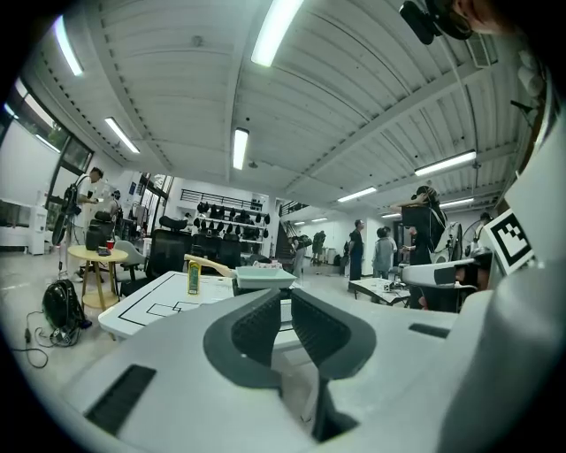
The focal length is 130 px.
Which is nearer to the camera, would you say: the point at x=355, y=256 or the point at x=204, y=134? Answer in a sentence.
Between the point at x=355, y=256 and the point at x=204, y=134, the one that comes first in depth is the point at x=204, y=134.

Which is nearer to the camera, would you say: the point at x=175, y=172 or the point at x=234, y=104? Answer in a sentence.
Between the point at x=175, y=172 and the point at x=234, y=104, the one that comes first in depth is the point at x=234, y=104.

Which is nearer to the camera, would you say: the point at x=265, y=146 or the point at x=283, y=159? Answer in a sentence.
Between the point at x=265, y=146 and the point at x=283, y=159, the one that comes first in depth is the point at x=265, y=146.

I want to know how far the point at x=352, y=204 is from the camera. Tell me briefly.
The point at x=352, y=204 is at a depth of 4.80 m.

